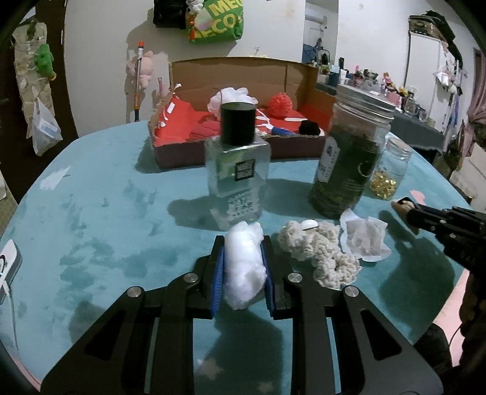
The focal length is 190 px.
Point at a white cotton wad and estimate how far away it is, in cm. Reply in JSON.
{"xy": [244, 267], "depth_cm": 9.2}
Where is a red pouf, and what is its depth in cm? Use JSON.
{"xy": [281, 104], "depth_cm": 37.9}
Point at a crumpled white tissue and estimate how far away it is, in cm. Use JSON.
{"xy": [364, 239], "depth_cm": 14.4}
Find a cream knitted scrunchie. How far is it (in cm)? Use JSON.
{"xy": [319, 252], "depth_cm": 12.1}
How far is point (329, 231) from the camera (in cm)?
14.0
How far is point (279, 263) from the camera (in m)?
0.09
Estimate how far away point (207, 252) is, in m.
0.15
